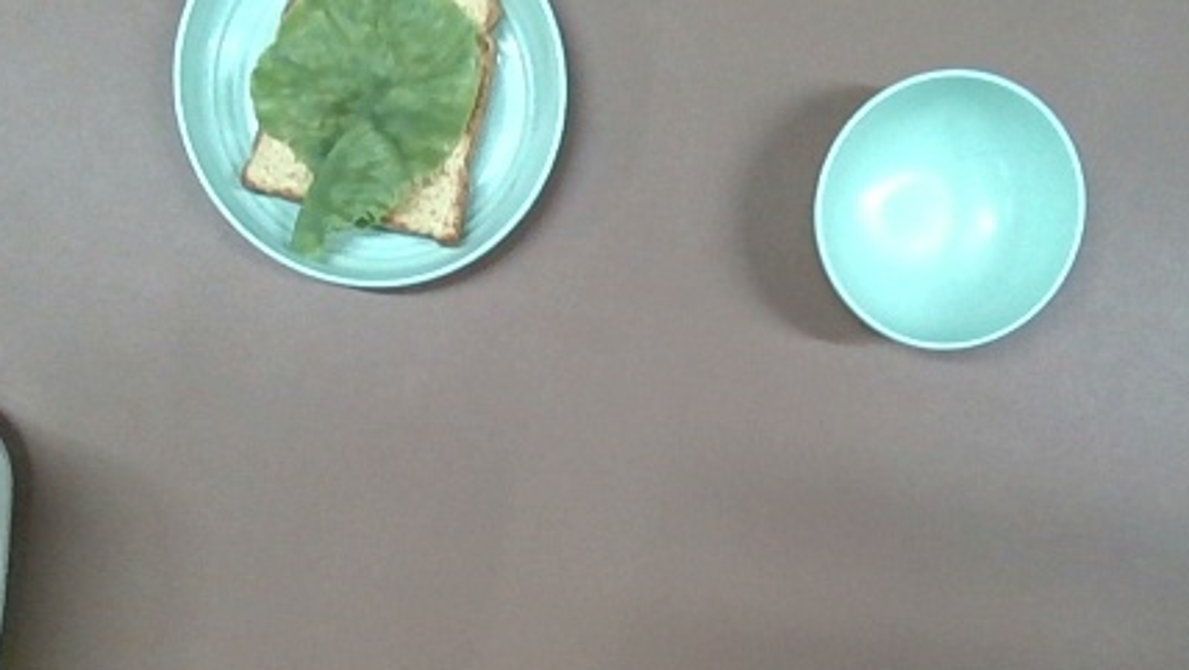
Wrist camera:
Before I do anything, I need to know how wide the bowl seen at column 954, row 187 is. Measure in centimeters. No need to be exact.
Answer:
13 cm or so.
